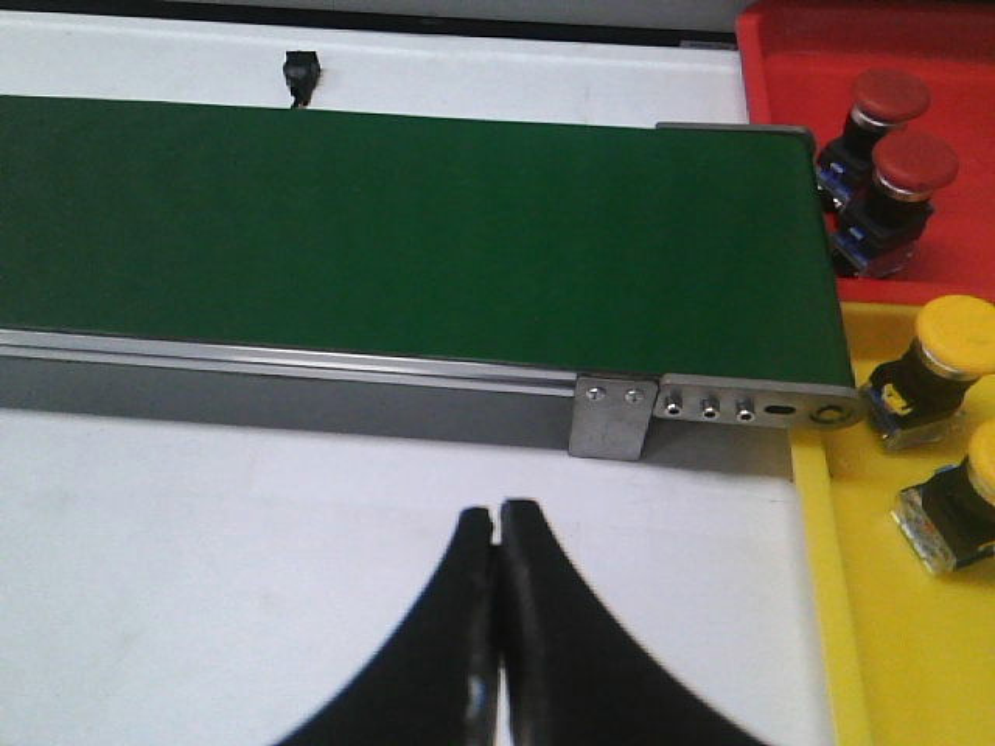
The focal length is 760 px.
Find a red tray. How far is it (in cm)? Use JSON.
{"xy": [802, 47], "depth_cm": 52.1}
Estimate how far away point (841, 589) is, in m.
0.300
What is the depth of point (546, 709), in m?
0.065
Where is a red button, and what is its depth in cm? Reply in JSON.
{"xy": [893, 97], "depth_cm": 38.5}
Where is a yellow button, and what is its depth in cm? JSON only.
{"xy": [955, 325], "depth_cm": 30.7}
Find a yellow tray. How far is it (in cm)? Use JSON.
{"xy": [907, 633], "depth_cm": 31.4}
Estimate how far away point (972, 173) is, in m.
0.462
